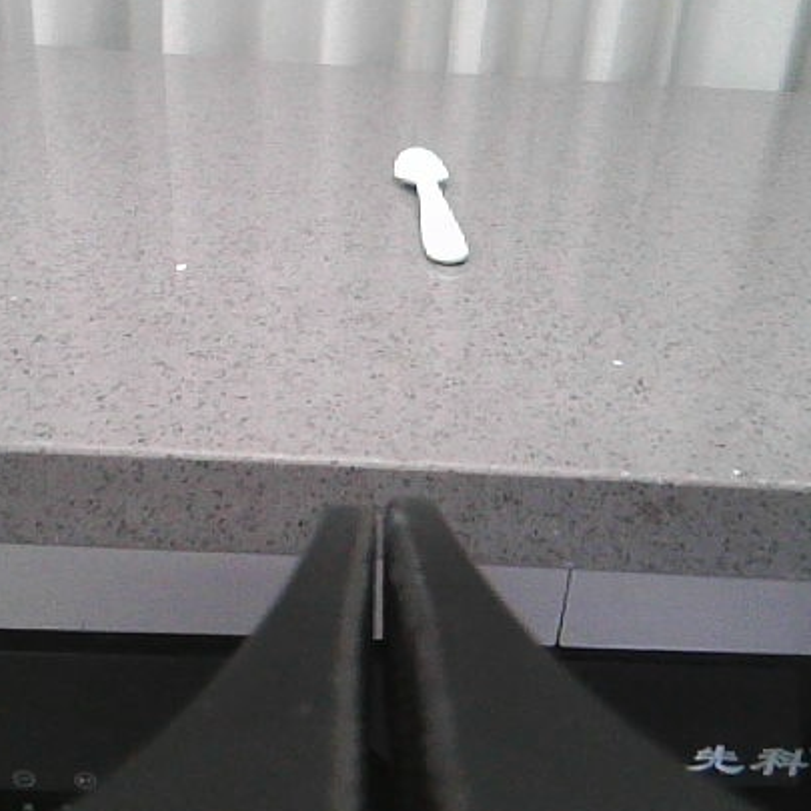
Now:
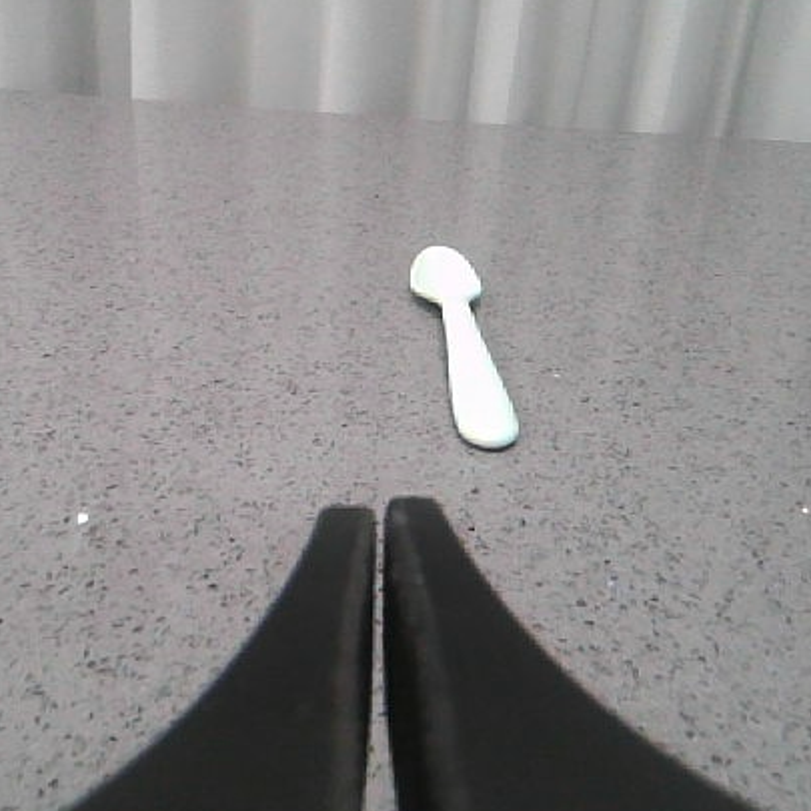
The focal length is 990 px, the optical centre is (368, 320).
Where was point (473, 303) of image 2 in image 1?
[441, 184]
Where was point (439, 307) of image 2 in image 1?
[415, 187]
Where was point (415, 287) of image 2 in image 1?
[397, 174]
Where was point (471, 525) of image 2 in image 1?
[431, 300]
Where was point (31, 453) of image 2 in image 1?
[130, 261]
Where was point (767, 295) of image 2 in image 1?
[668, 185]
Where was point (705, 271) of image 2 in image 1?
[624, 170]
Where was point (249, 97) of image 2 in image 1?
[260, 54]
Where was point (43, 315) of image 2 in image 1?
[121, 190]
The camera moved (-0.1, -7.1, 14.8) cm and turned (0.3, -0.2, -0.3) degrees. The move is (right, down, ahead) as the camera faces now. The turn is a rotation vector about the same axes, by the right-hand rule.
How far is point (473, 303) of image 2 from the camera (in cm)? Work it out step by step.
Match in image 1: (441, 184)
Lens distortion: small
Corrected for the turn = (441, 184) rotated by (-0.3, 0.2, 0.3) degrees = (445, 190)
Disparity in y = 190 - 303 = -113 px
Pixels from centre = 190 - 320 = -130 px
Depth = (focal length · move down - pixels from centre · move ahead) / disparity = (990 · (-7.1) - (-130) · 14.8) / (-113) = (-7029 - (-1924)) / (-113) = -5105 / (-113) = 45.2 cm
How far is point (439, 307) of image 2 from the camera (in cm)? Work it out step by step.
Match in image 1: (415, 187)
Lens distortion: small
Corrected for the turn = (415, 187) rotated by (-0.3, 0.2, 0.3) degrees = (419, 193)
Disparity in y = 193 - 307 = -114 px
Pixels from centre = 193 - 320 = -127 px
Depth = (focal length · move down - pixels from centre · move ahead) / disparity = (990 · (-7.1) - (-127) · 14.8) / (-114) = (-7029 - (-1879.6)) / (-114) = -5149.4 / (-114) = 45.2 cm
